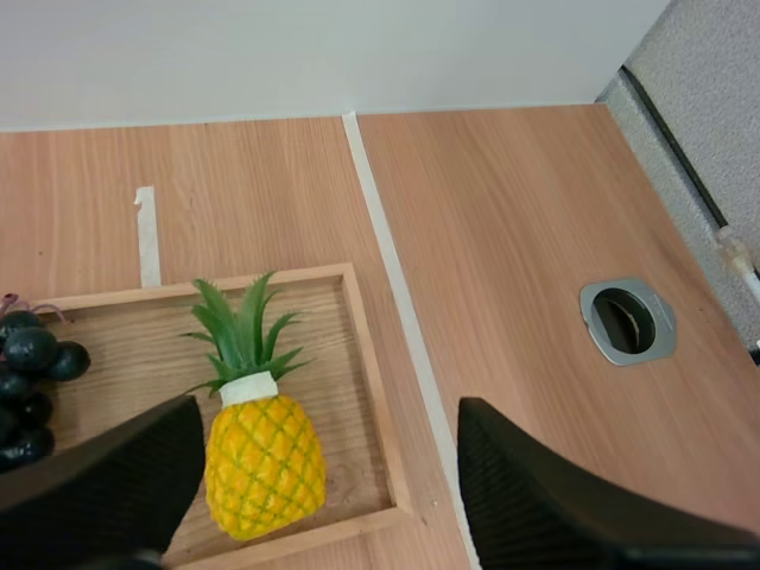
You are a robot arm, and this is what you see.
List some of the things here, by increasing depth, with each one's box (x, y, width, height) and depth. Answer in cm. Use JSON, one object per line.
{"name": "yellow toy pineapple", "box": [188, 273, 137, 267], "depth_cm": 20.8}
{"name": "wooden tray", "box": [44, 264, 367, 306], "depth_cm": 27.2}

